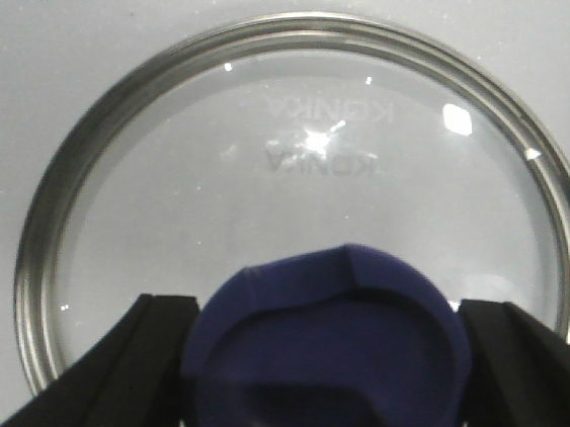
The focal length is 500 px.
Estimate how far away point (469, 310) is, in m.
0.104
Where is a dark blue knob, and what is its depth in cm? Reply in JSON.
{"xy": [327, 358], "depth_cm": 10.3}
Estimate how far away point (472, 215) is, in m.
0.159
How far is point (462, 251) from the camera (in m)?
0.161
